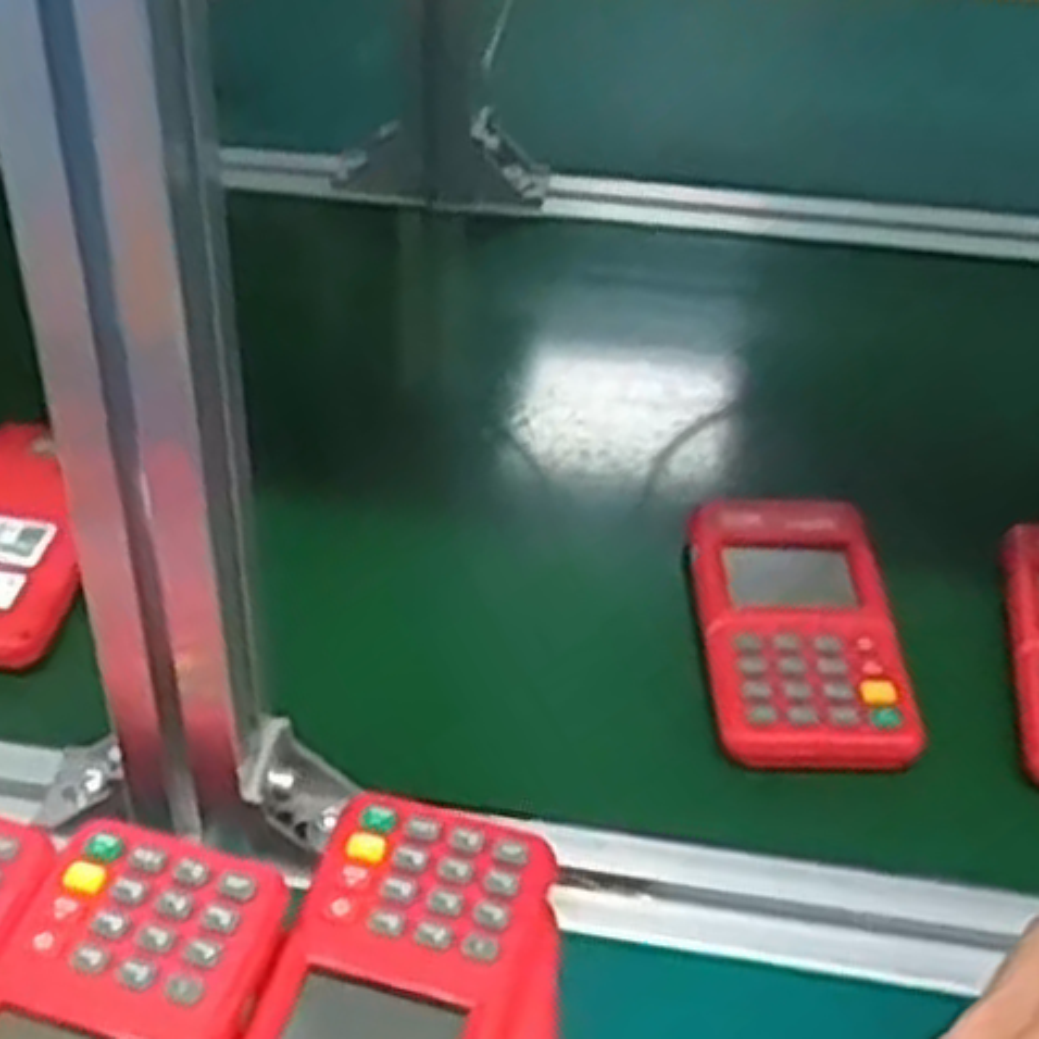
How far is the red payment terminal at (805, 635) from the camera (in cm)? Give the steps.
Opposite edges: (805, 500), (805, 771)
True size: about 10.1 cm
Apparent size = 771 - 500 = 271 px
Focal length: about 1580 px
Distance from the camera = focal length * true size / apparent size = 1580 * 10.1 / 271 = 58.9 cm
